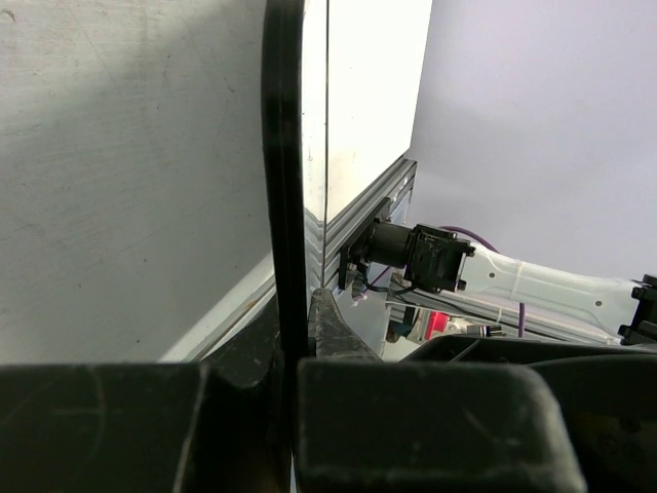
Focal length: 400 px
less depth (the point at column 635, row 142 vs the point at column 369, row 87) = point at column 369, row 87
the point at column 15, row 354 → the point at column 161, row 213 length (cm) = 8.8
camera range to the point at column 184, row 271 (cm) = 23.6
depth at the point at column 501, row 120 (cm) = 72.1
